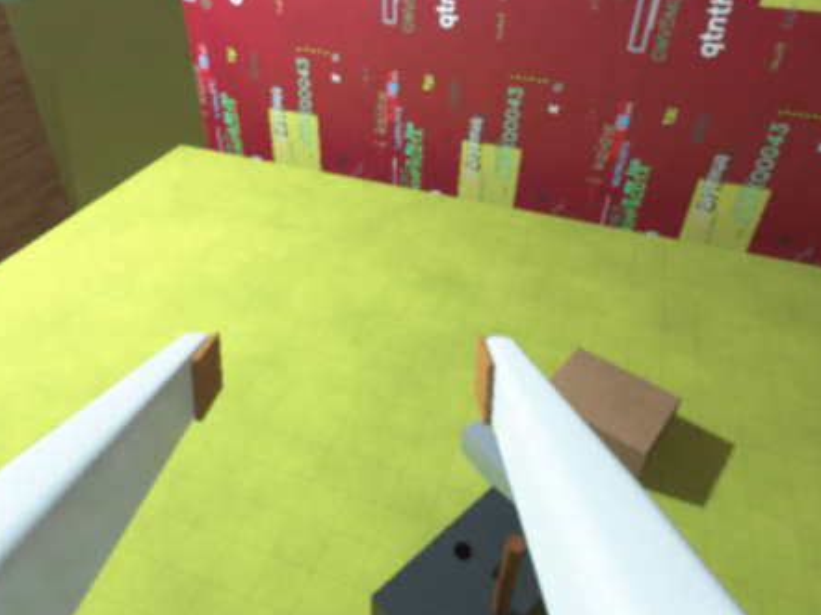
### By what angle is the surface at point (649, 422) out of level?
0°

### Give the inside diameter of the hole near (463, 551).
1.0cm

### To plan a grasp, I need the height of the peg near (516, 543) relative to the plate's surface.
5.6cm

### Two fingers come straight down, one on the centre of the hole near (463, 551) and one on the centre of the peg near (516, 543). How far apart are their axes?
3.1cm

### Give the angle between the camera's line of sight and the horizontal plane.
40°

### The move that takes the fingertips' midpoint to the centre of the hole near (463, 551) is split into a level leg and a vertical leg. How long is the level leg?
7.4cm

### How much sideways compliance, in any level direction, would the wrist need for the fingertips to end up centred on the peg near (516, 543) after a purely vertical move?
6.8cm

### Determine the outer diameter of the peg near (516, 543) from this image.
0.7cm

